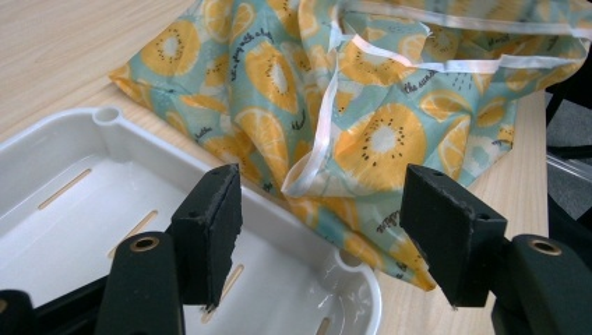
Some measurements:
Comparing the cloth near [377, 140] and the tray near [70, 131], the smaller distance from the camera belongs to the cloth.
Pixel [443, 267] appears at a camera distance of 7.9 centimeters.
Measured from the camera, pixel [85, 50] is 26.7 centimeters away.
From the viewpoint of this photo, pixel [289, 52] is 19.0 centimeters away.
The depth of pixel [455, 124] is 15.8 centimeters.
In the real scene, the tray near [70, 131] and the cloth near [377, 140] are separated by 17.9 centimeters, point to point.
